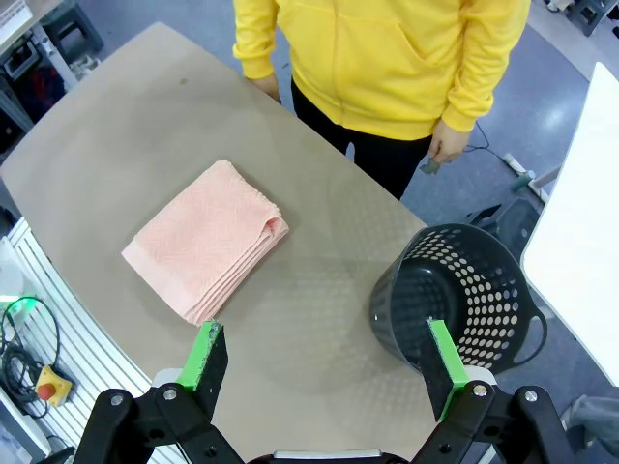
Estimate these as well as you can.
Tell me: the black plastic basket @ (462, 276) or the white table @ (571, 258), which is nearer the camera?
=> the black plastic basket
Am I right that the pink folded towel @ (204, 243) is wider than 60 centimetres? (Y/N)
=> N
